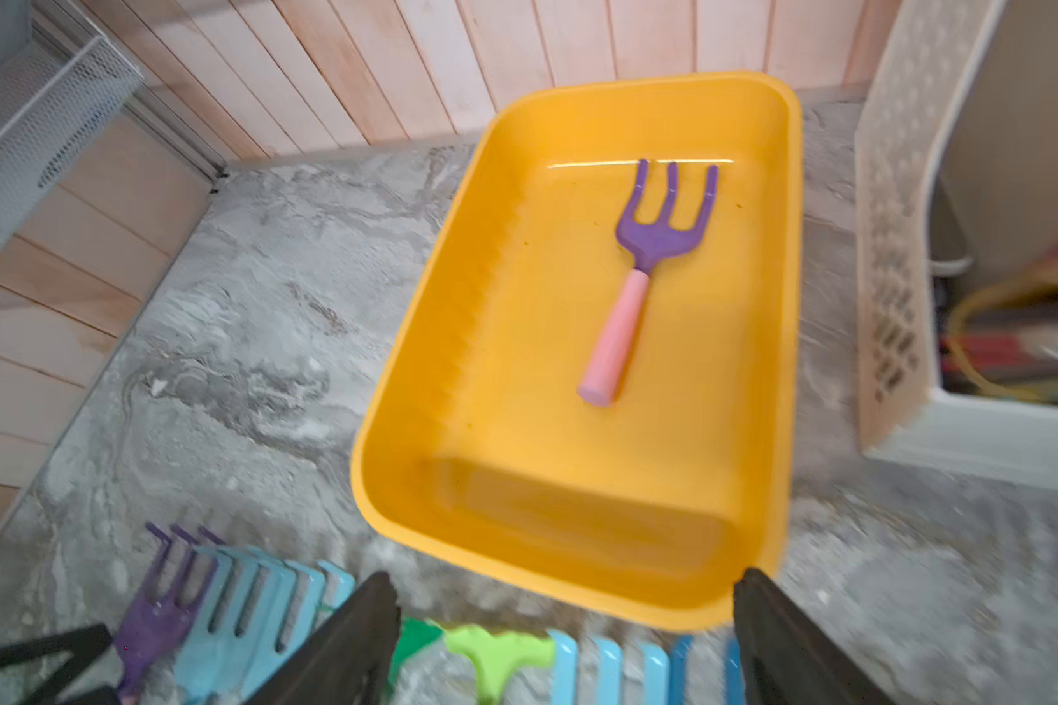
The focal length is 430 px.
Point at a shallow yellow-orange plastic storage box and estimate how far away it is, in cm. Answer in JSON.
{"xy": [621, 507], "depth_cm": 28.2}
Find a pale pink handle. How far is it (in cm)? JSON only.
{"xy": [604, 371], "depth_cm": 30.0}
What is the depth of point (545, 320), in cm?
35.7
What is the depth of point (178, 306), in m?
0.51
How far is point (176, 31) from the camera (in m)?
0.48
